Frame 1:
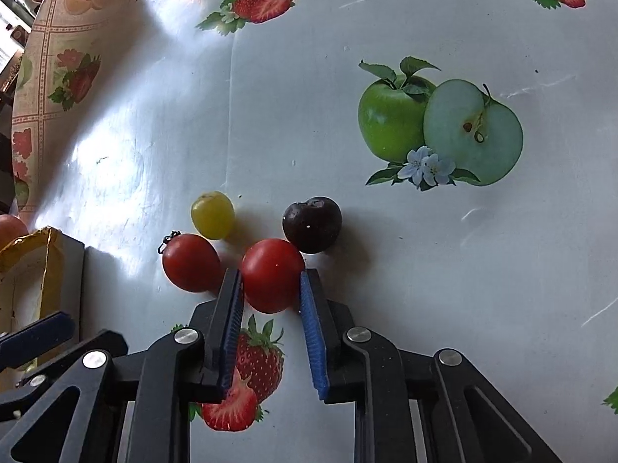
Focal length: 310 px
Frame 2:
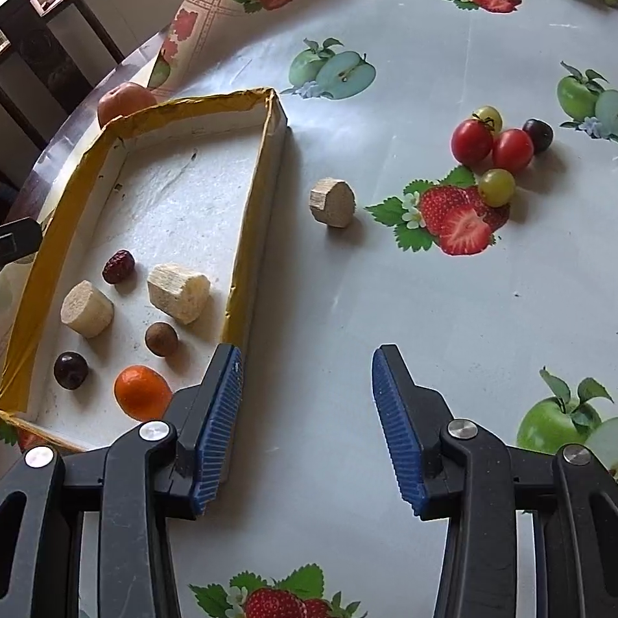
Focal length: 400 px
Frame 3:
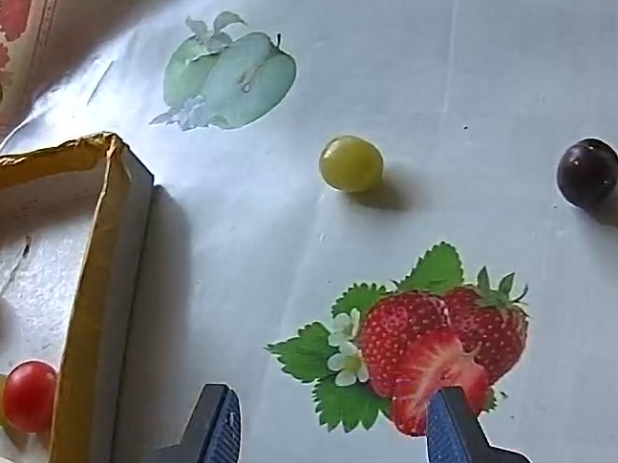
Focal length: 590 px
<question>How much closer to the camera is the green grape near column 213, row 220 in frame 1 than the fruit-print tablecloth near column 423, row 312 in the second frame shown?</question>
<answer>2.4in</answer>
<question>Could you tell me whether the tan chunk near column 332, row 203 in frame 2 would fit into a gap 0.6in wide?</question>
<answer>No</answer>
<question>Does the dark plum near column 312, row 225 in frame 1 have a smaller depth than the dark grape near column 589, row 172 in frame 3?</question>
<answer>Yes</answer>
